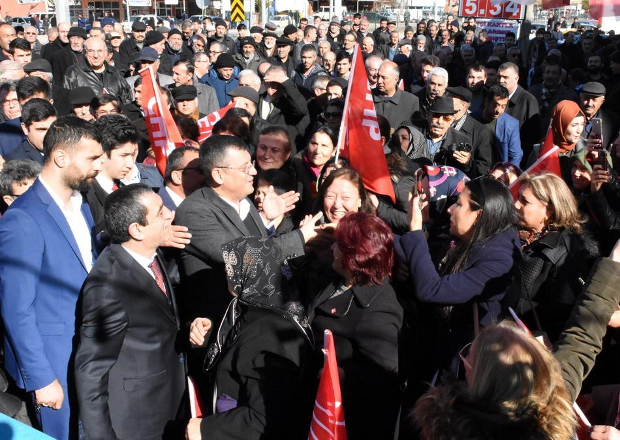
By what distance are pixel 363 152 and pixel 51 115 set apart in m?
2.35

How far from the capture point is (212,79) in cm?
921

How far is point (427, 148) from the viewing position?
544 centimetres

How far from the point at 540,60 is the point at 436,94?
8.13 meters

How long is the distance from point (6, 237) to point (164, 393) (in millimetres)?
1046

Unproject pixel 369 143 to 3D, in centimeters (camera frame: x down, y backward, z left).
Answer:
(-53, -415, -41)

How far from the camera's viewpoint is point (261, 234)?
12.0 feet

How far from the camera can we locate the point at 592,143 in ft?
14.2

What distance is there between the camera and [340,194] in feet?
11.2

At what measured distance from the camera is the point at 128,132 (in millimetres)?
4020

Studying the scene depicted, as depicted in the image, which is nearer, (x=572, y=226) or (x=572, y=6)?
(x=572, y=226)

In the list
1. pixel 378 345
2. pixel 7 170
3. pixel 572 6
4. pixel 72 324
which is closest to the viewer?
pixel 378 345

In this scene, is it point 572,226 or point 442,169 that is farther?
point 442,169

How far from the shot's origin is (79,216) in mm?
3305

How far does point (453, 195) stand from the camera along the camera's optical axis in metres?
4.28

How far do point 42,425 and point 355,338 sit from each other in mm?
1731

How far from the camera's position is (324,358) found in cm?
221

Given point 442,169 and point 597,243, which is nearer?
point 597,243

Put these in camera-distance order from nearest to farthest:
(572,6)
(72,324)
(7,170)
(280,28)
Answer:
1. (72,324)
2. (7,170)
3. (280,28)
4. (572,6)

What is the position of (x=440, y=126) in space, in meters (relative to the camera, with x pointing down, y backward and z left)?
(-0.85, -5.55, -1.19)

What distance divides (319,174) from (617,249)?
2.36m

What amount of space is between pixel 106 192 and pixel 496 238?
243 centimetres

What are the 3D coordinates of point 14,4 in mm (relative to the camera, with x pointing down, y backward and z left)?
(-15645, -43906, 21420)
